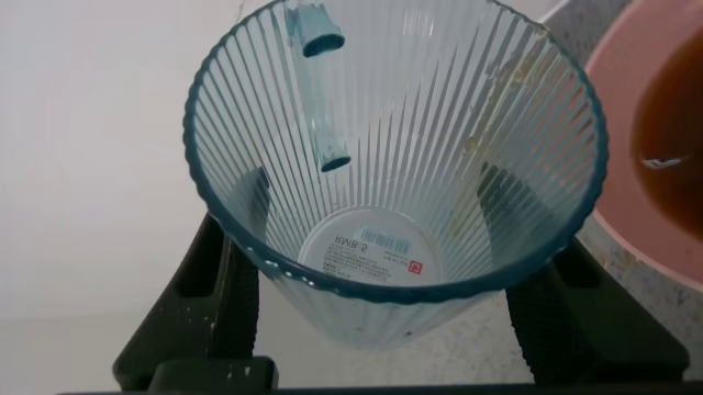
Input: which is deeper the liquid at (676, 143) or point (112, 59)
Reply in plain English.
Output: As for the liquid at (676, 143) and point (112, 59), the farther away is point (112, 59).
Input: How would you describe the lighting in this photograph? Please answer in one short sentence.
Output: The lighting is rather dim and muted.
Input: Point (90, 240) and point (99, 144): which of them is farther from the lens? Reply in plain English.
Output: Out of point (90, 240) and point (99, 144), the one further from the camera is point (90, 240).
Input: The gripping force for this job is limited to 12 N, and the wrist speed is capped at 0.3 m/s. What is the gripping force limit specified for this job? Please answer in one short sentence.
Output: The gripping force is limited to 12 N.
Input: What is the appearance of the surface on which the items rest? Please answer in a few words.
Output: A grey, speckled surface
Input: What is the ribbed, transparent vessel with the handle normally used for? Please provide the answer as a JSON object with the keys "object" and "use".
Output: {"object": "ribbed transparent cup", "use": "holding beverages for drinking"}
